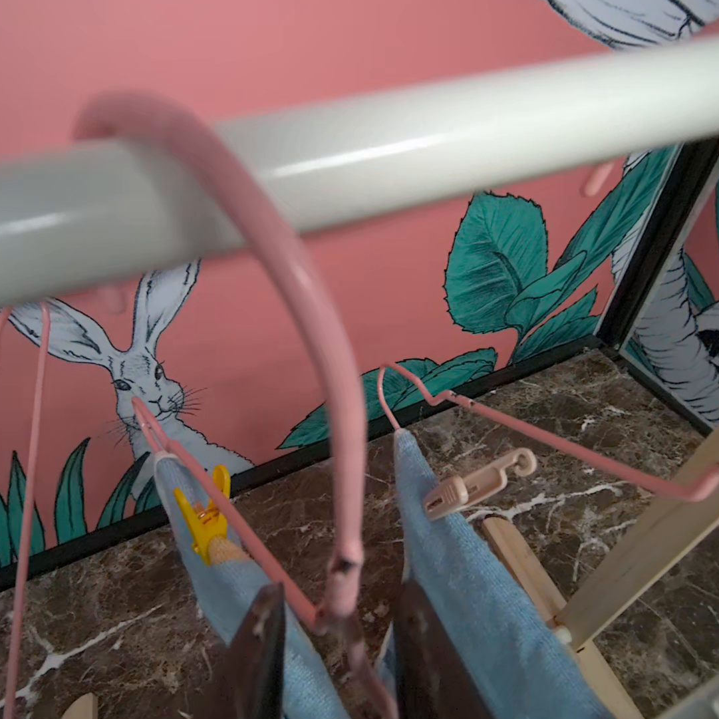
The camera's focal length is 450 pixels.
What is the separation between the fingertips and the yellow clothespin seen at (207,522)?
157 millimeters

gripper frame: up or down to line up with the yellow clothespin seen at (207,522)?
down

